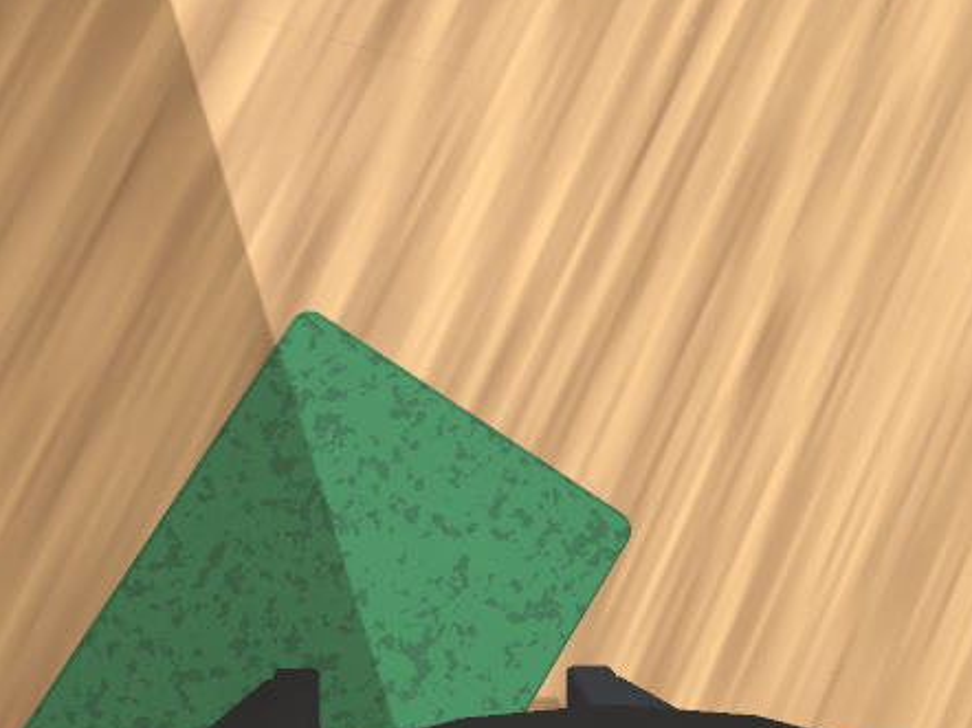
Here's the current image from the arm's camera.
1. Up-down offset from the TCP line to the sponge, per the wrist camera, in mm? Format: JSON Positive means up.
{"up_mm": 21}
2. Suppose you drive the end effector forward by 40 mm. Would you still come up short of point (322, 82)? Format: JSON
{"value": true}
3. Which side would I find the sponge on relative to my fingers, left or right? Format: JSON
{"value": "left"}
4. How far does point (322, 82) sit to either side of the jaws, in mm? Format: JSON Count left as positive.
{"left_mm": 23}
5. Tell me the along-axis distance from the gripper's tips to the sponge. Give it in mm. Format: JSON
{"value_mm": 6}
